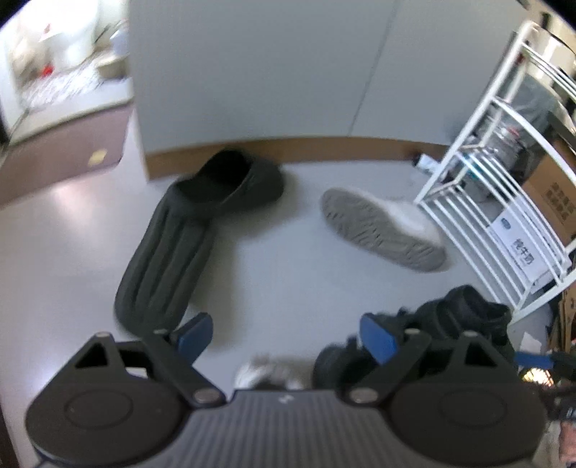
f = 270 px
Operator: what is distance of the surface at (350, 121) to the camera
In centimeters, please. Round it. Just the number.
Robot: 60
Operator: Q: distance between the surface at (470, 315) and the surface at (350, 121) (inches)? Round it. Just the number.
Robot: 21
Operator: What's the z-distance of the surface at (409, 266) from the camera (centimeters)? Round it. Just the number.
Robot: 57
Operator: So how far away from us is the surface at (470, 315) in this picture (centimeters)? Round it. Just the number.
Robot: 45
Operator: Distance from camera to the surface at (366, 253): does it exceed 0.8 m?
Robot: no
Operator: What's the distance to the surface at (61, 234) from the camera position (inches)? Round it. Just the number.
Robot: 18
